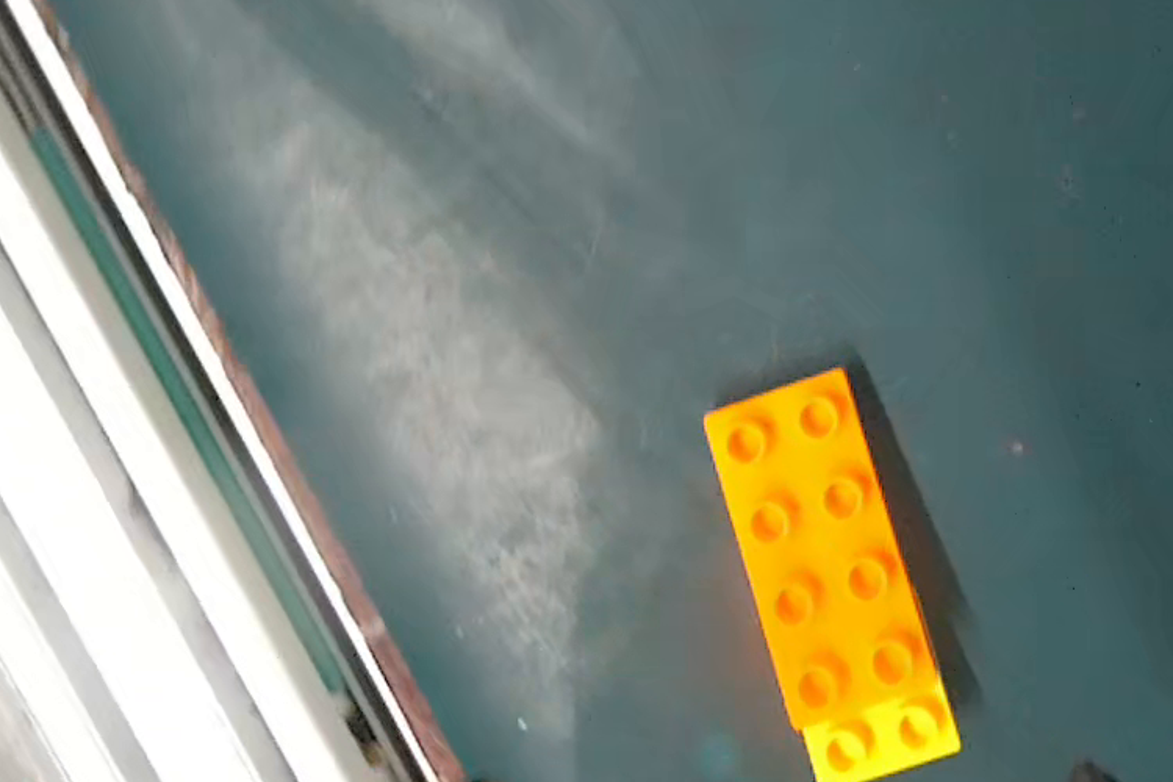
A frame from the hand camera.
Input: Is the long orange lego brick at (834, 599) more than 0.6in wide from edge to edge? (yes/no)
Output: Yes
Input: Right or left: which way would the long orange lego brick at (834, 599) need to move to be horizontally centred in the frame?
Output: Left
